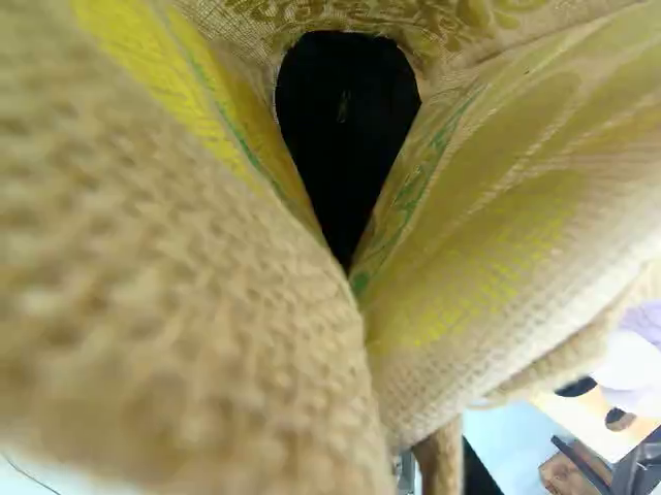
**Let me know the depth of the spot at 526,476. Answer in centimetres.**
143 cm

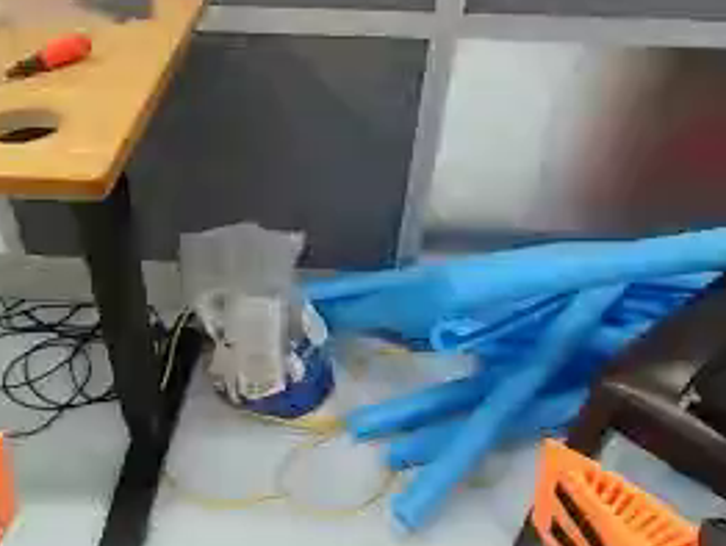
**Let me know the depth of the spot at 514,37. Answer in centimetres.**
118 cm

